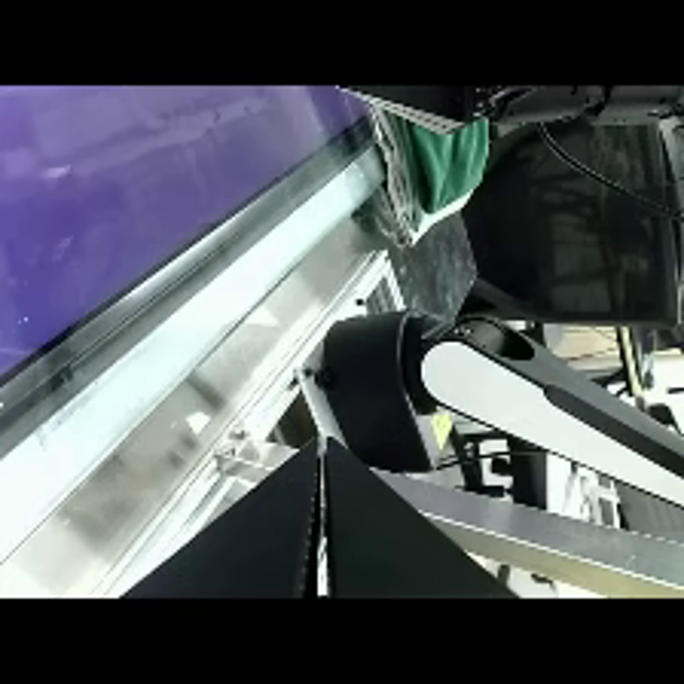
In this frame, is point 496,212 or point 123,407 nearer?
point 123,407

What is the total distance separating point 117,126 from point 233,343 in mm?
175

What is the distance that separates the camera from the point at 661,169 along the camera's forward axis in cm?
135.4

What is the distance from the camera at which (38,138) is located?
427 mm

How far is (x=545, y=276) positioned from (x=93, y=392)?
1.301m

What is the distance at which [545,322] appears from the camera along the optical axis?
1.612 meters

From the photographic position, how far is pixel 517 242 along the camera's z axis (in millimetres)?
1576

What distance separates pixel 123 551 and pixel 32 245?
189 mm

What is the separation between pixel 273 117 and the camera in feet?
2.166

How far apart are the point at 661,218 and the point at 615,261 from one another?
0.398 feet

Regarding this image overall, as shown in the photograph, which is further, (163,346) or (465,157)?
(465,157)

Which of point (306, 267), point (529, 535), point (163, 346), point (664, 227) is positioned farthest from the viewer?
point (664, 227)

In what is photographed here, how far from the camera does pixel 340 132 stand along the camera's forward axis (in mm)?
775

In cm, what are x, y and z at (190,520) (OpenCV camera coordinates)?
(-8.2, 10.8, 47.4)

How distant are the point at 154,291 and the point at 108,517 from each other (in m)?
0.155

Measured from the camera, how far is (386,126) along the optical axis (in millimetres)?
804

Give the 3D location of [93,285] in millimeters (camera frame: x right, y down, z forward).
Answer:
(-140, -42, 455)

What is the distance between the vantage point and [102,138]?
18.59 inches

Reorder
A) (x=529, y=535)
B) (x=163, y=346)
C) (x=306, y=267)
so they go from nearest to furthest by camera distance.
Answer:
(x=529, y=535) < (x=163, y=346) < (x=306, y=267)

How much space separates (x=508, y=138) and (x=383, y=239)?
84.0 centimetres

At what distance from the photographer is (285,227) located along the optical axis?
63.9 centimetres

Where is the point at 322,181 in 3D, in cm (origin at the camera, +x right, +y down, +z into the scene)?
(0.3, -16.9, 72.1)

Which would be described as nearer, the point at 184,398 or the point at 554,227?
the point at 184,398
